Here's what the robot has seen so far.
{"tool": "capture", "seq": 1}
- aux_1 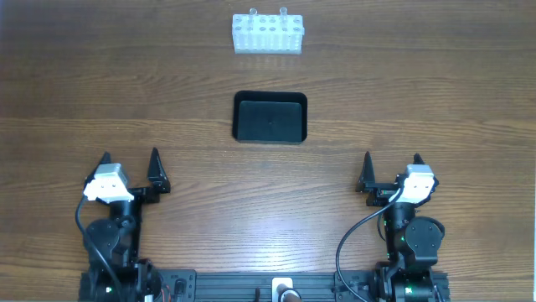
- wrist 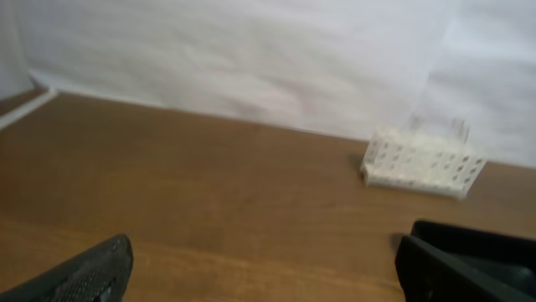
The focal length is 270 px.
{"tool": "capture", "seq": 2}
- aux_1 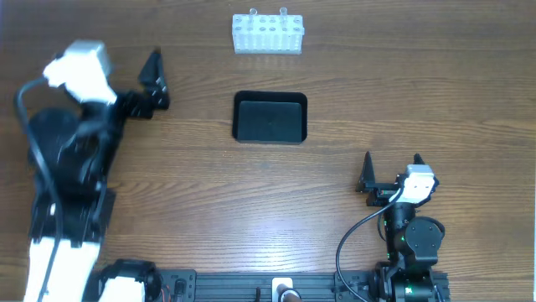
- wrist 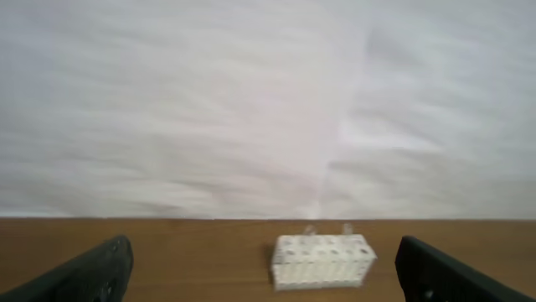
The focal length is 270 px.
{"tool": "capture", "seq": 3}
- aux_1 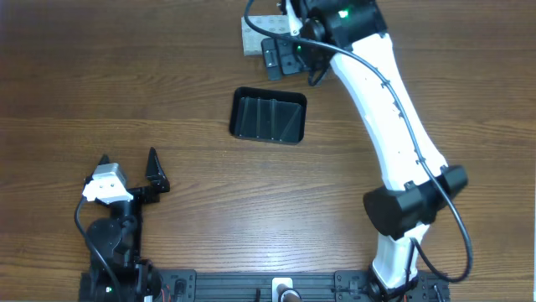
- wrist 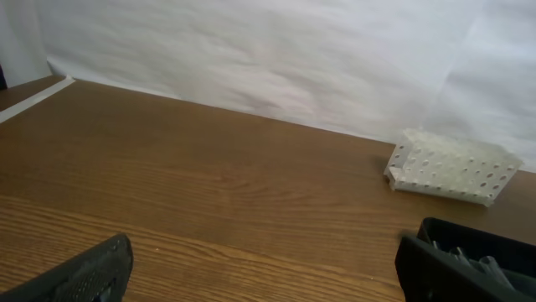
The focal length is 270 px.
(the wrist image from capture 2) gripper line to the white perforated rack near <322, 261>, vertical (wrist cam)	32.7 cm down
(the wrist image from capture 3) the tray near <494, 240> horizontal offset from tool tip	27.4 cm right
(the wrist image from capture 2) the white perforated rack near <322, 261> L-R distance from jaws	9.2 cm right
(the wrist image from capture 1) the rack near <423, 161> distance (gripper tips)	44.3 cm
